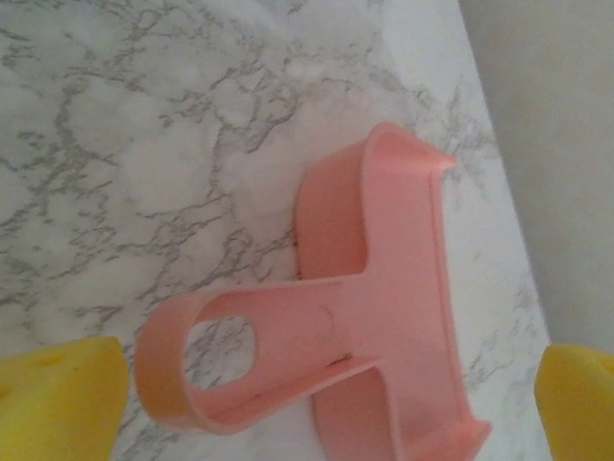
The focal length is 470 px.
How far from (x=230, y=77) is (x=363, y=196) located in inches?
2.39

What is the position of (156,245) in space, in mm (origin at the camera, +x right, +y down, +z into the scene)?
(-40, 4, 128)

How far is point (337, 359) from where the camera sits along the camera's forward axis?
0.423ft

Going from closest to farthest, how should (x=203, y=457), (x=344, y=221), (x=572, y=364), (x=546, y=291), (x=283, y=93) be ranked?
1. (x=572, y=364)
2. (x=203, y=457)
3. (x=344, y=221)
4. (x=283, y=93)
5. (x=546, y=291)

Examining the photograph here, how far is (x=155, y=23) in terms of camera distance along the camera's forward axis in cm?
13.9

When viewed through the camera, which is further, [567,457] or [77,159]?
[77,159]

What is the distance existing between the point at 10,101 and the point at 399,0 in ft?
0.760

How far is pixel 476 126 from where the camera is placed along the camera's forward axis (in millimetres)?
337

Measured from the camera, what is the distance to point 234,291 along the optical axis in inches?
3.57

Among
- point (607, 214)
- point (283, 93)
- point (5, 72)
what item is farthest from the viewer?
point (607, 214)

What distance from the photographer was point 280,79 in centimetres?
17.8

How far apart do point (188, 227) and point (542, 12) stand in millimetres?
388

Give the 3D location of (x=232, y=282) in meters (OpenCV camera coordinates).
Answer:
(-0.023, 0.016, 0.145)

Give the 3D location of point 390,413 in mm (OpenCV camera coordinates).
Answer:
(24, 53, 137)

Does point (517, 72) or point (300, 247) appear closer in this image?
point (300, 247)

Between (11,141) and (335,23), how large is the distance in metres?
0.154

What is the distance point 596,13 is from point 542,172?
0.444 feet

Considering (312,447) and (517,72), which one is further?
(517,72)

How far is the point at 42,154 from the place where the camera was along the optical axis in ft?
0.360

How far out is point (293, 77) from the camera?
18.4cm

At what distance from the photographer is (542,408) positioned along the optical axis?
9.3cm

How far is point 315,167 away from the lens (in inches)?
6.91

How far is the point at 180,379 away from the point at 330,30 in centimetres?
17.9
